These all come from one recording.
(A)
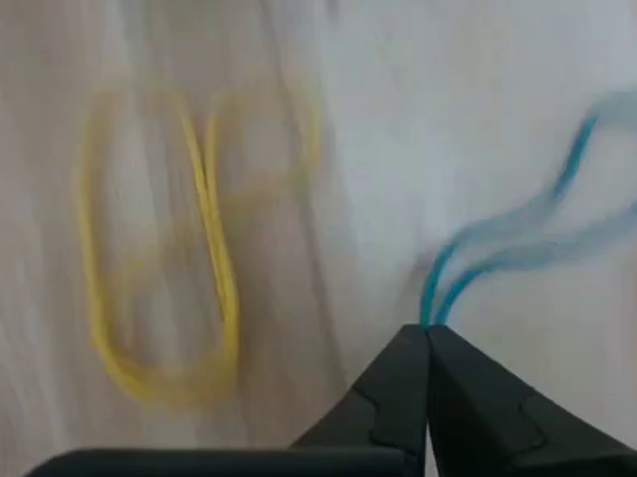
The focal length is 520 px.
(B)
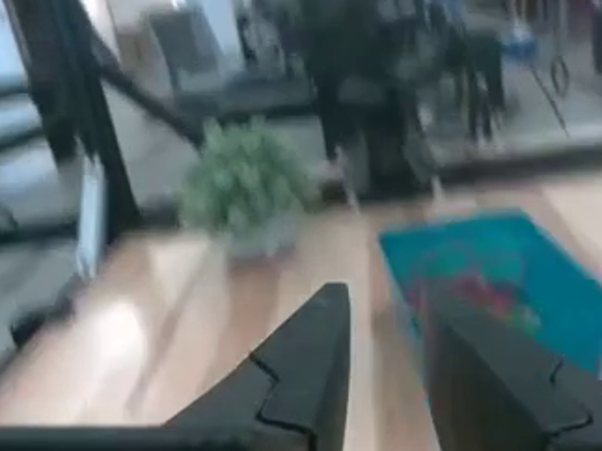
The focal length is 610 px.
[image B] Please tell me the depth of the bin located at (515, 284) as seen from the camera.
514 millimetres

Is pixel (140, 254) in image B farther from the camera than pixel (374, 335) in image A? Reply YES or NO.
YES

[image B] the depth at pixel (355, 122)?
756 millimetres

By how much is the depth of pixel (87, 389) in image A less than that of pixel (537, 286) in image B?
362 millimetres

